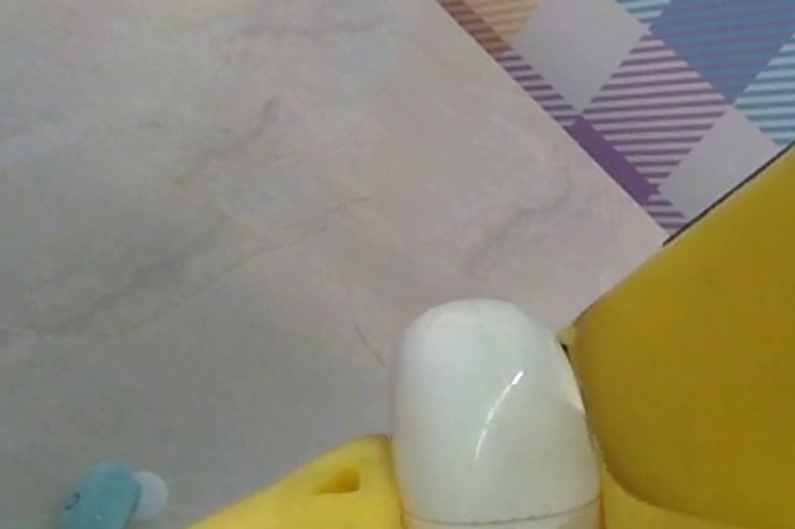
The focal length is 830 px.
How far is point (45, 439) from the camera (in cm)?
21.9
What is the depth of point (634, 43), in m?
0.646
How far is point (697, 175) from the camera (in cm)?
63.1
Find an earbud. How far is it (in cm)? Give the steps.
Position in the image: (114, 496)
Opposite edges: (88, 470), (123, 527)
Size in pixels = √((123 - 88)² + (527 - 470)²) = 67 px
Actual size ≈ 1.7 cm
Depth = focal length · actual size / size in pixels = 830 · 1.7 / 67 = 21.1 cm
